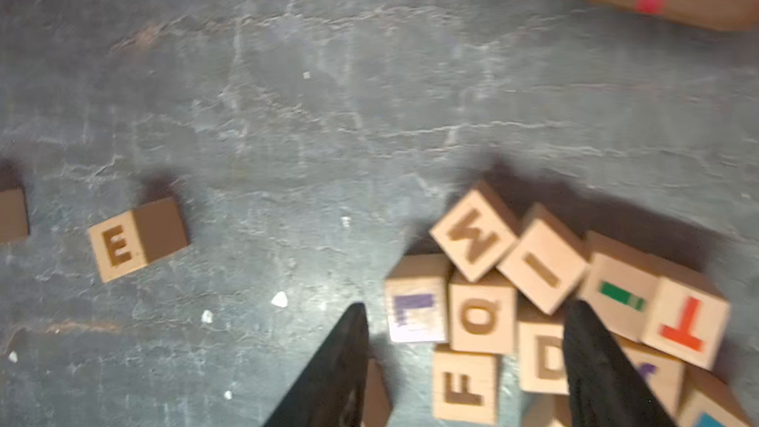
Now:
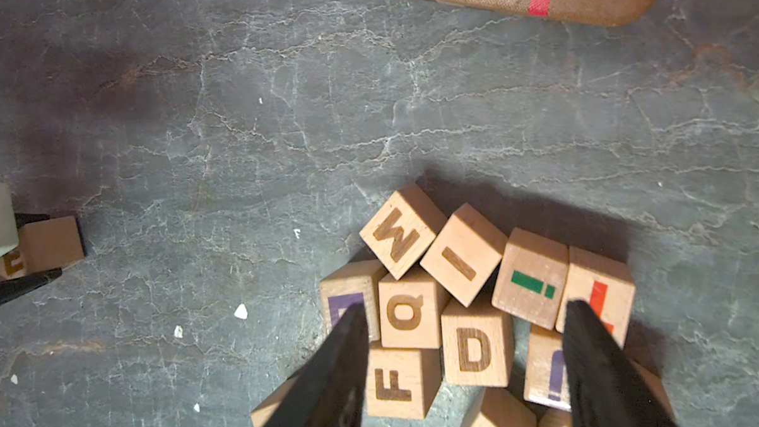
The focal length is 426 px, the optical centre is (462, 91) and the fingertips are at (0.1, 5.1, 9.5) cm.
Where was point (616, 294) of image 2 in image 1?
[708, 310]
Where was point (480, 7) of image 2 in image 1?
out of view
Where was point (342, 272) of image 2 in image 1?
[406, 270]
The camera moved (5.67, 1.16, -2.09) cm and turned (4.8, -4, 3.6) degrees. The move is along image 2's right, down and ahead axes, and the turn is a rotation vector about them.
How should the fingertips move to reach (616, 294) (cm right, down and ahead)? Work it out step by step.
Match in image 1: (708, 310)
Lens distortion: small
With the camera's turn undone = (708, 310) rotated by (-4.8, 4, -3.6) degrees = (779, 350)
Disparity in x = 779 - 616 = 163 px
Pixels from centre = 779 - 462 = 317 px
Depth = (focal length · move right - pixels from centre · move ahead) / disparity = (426 · 5.67 - 317 · (-2.09)) / 163 = (2415.42 - (-662.53)) / 163 = 3077.95 / 163 = 18.9 cm
Right of the camera ≈ 6.9 cm
Down from the camera ≈ 8.4 cm
From the fingertips = (right, down, depth) - fingertips = (6.9, 8.4, 18.9) - (0.1, 5.1, 9.5) = (6.8, 3.3, 9.4) cm
Would closing now pinch that exact spot? no
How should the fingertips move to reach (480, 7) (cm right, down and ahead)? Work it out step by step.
Match in image 1: out of view, so can't triangulate
Estimated depth ≈ 22.1 cm
Right of the camera ≈ 1.0 cm
Down from the camera ≈ -4.1 cm
From the fingertips = (right, down, depth) - fingertips = (1.0, -4.1, 22.1) - (0.1, 5.1, 9.5) = (0.9, -9.2, 12.6) cm
Would closing now pinch that exact spot? no
